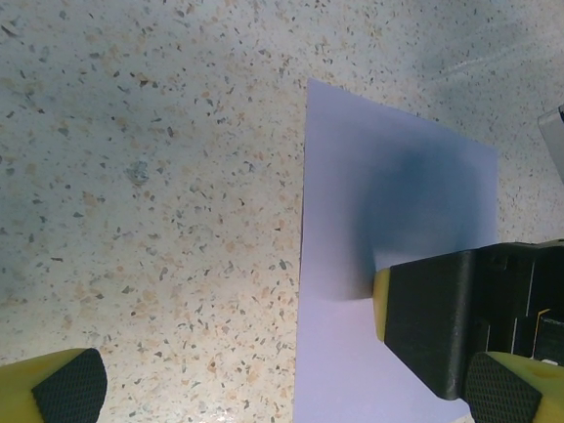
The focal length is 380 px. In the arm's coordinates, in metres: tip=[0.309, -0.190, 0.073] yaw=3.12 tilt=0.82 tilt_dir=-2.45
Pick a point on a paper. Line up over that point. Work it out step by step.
Paper: pixel (400, 190)
Going straight down, the gripper lands at: (180, 323)
Gap right in the image: about 0.133 m
Gap up in the image: about 0.060 m
Image right, in the arm's axes = (cos(yaw), sin(yaw)) = (cos(3.12), sin(3.12)) = (-1.000, 0.022)
Image up, in the arm's axes = (-sin(yaw), cos(yaw)) = (-0.022, -1.000)
Move = gap right * image right + gap up * image up = 0.133 * (-1.000, 0.022) + 0.060 * (-0.022, -1.000) = (-0.134, -0.057) m
Target = tip + move = (0.309, -0.190) + (-0.134, -0.057) = (0.175, -0.247) m
Distance to move = sqrt((-0.134)^2 + (-0.057)^2) = 0.146 m
Lined up before the move (within 0.02 m)? 0.146 >= 0.02, so no
